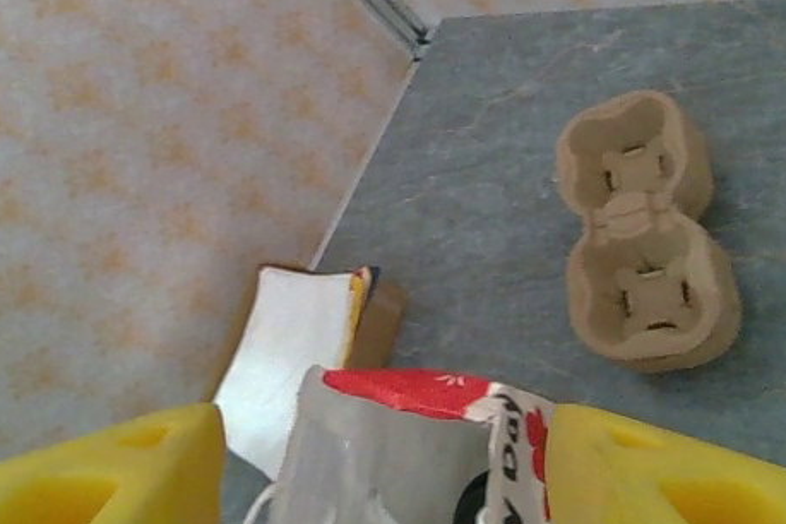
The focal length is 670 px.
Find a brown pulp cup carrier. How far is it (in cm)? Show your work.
Position in the image: (655, 300)
Endpoints: (609, 99), (668, 369)
Span in pixels = √((668 - 609)² + (369 - 99)²) = 276 px
True span ≈ 21.9 cm
Depth = focal length × true span / span in pixels = 670 × 21.9 / 276 = 53.2 cm
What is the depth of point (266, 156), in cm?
87.1
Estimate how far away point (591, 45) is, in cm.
73.3
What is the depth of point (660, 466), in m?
0.072
